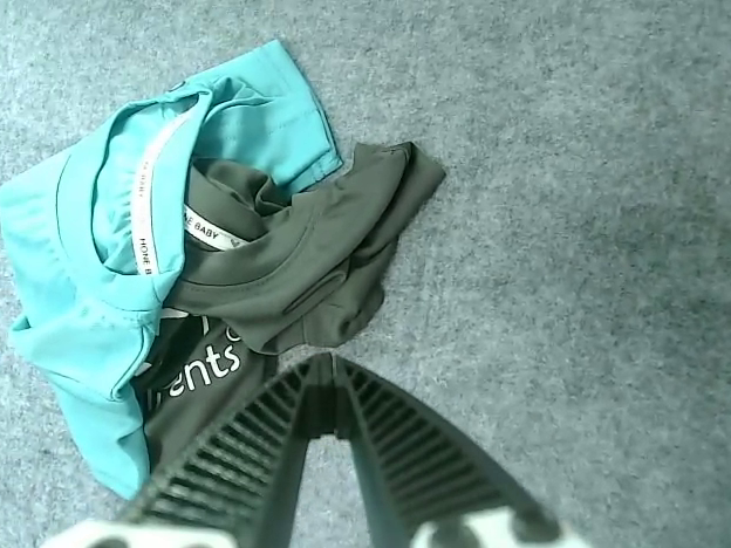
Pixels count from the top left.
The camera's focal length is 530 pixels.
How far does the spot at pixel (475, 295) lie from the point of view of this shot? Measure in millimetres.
Approx. 282 mm

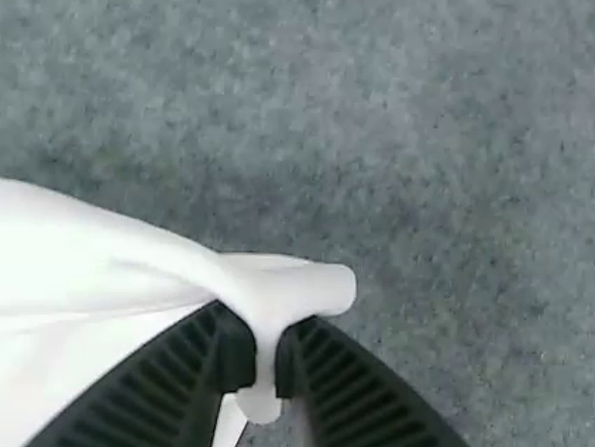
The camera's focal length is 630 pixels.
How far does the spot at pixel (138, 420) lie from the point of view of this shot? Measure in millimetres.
Approx. 96 mm

